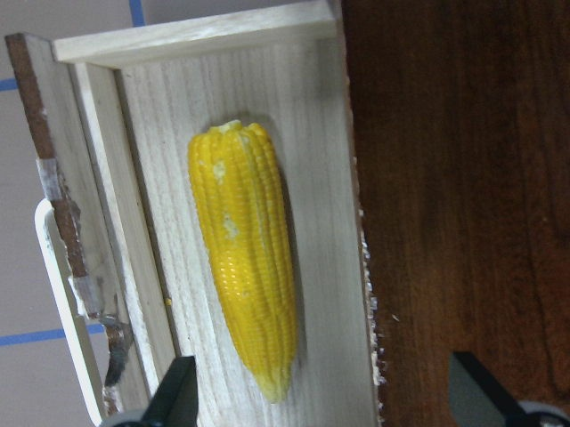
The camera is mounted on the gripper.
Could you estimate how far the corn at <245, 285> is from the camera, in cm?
The corn at <245, 285> sits about 23.5 centimeters away.
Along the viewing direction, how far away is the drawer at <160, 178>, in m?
Maybe 0.265 meters.
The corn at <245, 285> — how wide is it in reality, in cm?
I'd say 4.8 centimeters.
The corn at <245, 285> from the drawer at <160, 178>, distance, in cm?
Around 9.0 centimeters.
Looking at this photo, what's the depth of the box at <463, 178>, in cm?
Looks like 18.6 centimeters.
